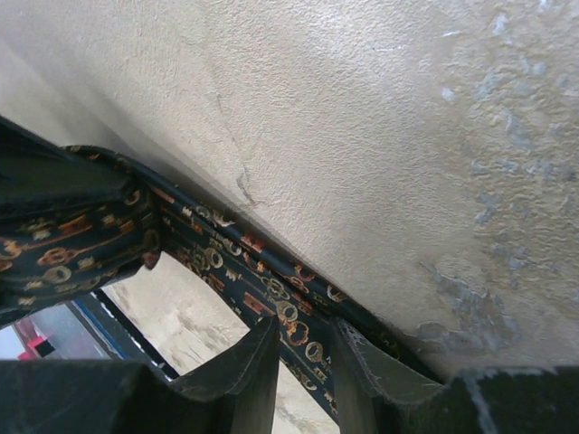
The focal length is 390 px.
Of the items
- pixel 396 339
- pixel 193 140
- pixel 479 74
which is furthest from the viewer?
pixel 193 140

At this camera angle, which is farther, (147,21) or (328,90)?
(147,21)

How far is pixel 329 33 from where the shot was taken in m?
0.096

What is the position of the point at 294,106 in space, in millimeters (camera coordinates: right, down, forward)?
(2, -32, 114)

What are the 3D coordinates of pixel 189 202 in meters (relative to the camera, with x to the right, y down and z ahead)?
(-0.042, -0.006, 0.169)

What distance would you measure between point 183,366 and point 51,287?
188 millimetres

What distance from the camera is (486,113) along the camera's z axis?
0.266 ft

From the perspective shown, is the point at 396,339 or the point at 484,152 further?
the point at 396,339

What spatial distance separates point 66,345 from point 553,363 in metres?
0.733

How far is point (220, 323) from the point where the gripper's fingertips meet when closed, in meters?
0.099

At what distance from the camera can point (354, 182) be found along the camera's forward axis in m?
0.114

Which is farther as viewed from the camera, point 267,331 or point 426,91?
point 267,331

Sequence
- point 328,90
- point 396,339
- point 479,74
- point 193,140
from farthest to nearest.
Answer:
point 193,140, point 396,339, point 328,90, point 479,74

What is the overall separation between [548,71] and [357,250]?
73 mm

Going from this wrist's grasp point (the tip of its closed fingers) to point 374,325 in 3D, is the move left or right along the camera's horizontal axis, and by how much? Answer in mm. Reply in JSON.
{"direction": "right", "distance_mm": 25}

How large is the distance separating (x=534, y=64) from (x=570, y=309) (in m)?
0.057

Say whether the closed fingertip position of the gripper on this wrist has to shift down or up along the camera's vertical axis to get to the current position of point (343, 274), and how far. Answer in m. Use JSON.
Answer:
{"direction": "up", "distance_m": 0.018}

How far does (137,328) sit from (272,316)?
0.265 meters

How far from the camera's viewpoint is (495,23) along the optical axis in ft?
0.237

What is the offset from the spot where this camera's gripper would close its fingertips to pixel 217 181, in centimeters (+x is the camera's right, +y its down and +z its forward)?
(-3.4, -5.2, 1.4)

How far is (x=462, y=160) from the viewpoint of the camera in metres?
0.089

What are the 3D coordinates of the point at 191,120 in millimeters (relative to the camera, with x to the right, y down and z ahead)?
(-37, -36, 151)

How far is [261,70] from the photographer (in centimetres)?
11.6

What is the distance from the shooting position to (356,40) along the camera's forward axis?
0.092m

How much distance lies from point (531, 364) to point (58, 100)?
0.251 metres

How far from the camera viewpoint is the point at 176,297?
0.837 ft

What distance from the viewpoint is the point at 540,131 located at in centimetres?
7.6
